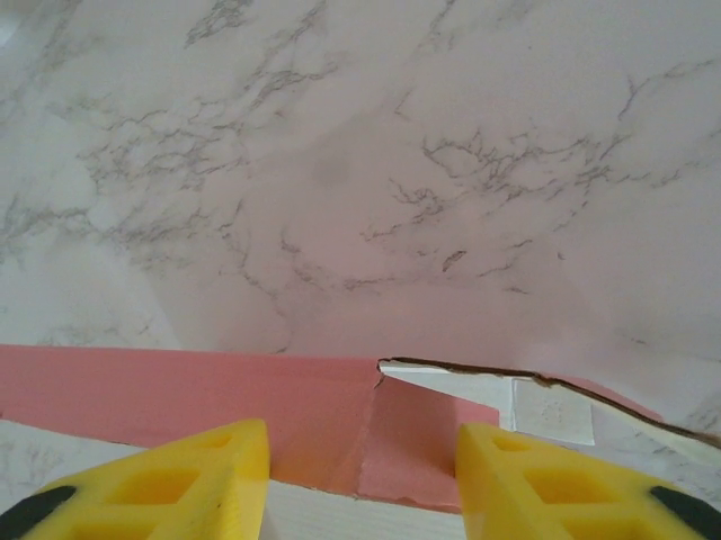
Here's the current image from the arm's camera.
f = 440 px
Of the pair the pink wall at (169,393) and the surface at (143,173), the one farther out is the surface at (143,173).
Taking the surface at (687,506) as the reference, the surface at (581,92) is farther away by 0.13 m.
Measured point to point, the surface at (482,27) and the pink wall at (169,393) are 0.21 m apart.
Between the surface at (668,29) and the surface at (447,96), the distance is 0.09 m.
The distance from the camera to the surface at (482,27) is 0.22 m.
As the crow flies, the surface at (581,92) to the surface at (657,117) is 0.03 m.
